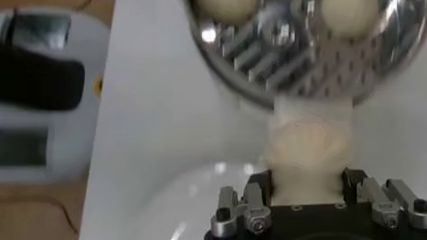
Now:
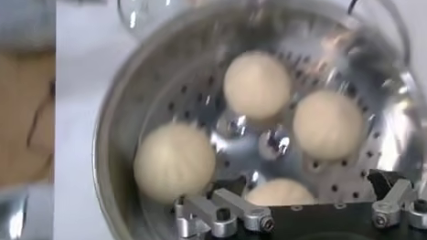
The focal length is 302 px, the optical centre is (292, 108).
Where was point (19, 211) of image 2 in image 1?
[61, 32]
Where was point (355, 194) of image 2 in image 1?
[350, 65]
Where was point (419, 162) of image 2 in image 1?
[408, 48]
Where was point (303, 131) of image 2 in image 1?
[329, 2]
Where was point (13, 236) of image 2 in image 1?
[54, 47]
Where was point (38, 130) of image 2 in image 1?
out of view
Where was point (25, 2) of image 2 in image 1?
out of view
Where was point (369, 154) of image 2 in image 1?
[374, 41]
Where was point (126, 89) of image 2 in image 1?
out of view
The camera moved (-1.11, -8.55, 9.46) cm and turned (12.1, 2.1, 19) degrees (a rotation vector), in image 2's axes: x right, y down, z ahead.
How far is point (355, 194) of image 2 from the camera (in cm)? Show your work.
Same point in image 1: (350, 65)
Lens distortion: small
Corrected for the turn = (350, 65) rotated by (-12.1, -2.1, -19) degrees = (332, 114)
Parallax in y = 114 - 194 = -80 px
Pixels from centre = 114 - 108 = 6 px
Depth = (focal length * move down - pixels from centre * move ahead) / parallax = (302 * (-8.55) - 6 * 9.46) / (-80) = (-2582.1 - 56.76) / (-80) = -2638.86 / (-80) = 33.0 cm
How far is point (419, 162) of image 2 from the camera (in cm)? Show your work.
Same point in image 1: (408, 48)
Lens distortion: small
Corrected for the turn = (408, 48) rotated by (-12.1, -2.1, -19) degrees = (378, 81)
Parallax in y = 81 - 162 = -81 px
Pixels from centre = 81 - 108 = -27 px
Depth = (focal length * move down - pixels from centre * move ahead) / parallax = (302 * (-8.55) - (-27) * 9.46) / (-81) = (-2582.1 - (-255.42)) / (-81) = -2326.68 / (-81) = 28.7 cm
